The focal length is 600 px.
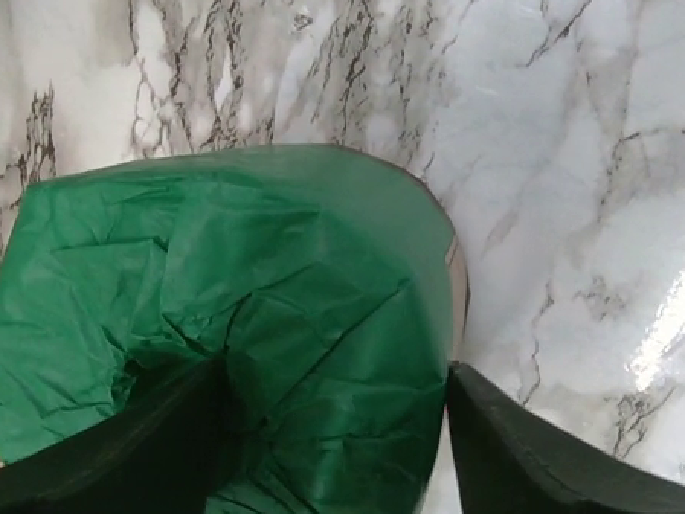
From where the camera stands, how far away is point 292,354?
0.119 m

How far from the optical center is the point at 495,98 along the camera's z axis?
0.646 feet

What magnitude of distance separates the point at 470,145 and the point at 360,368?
0.367ft

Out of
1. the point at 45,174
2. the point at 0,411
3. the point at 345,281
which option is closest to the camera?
the point at 345,281

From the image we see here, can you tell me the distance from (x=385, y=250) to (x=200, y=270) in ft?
0.120

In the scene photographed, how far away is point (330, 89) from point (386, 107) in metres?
0.022

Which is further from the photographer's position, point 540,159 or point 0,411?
point 540,159

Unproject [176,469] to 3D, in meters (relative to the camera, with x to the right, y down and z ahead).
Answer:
(-0.030, 0.039, 0.107)

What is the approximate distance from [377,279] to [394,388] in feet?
0.074

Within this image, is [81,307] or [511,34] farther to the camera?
[511,34]

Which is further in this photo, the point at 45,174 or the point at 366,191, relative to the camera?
the point at 45,174

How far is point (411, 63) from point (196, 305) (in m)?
0.124

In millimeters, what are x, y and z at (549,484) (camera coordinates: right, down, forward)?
(26, 28, 72)

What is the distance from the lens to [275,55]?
220 mm

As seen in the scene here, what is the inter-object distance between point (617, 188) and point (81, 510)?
0.177 metres

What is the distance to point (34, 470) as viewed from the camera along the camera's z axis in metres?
0.080

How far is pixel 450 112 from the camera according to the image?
20.3 centimetres

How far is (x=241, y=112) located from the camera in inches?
9.05

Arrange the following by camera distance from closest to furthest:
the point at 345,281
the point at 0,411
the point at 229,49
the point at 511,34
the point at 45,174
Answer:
the point at 345,281
the point at 0,411
the point at 511,34
the point at 229,49
the point at 45,174

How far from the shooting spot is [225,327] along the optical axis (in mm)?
120

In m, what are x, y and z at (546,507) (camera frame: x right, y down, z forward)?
(0.024, 0.030, 0.068)

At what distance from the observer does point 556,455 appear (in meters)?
0.084

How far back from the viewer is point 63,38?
249 millimetres
